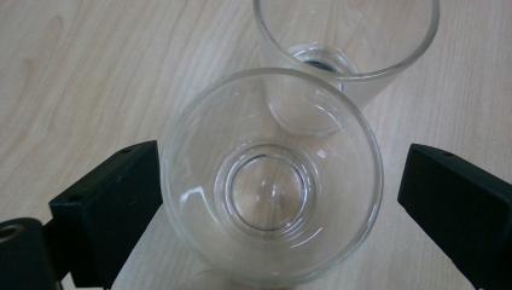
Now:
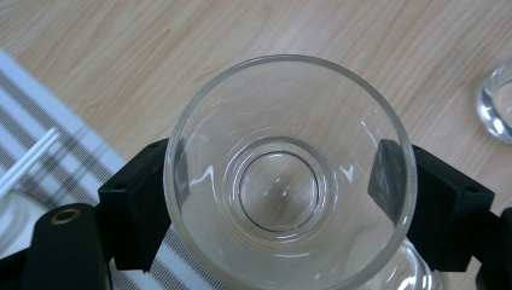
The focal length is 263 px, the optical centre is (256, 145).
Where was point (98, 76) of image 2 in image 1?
out of view
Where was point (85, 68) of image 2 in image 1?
out of view
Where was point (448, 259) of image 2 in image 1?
on the gripper
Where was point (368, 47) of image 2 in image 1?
[147, 79]
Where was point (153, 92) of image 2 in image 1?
out of view
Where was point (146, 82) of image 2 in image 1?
out of view
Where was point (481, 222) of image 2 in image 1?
on the gripper
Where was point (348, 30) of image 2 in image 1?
[122, 67]
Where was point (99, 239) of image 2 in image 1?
on the gripper
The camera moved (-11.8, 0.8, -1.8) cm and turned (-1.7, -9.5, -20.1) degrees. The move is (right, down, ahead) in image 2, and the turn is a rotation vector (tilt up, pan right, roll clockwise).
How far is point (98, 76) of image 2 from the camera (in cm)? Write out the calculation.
In image 1: out of view, so can't triangulate
Depth ≈ 23.7 cm
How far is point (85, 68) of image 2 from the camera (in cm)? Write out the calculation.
In image 1: out of view, so can't triangulate
Depth ≈ 24.0 cm
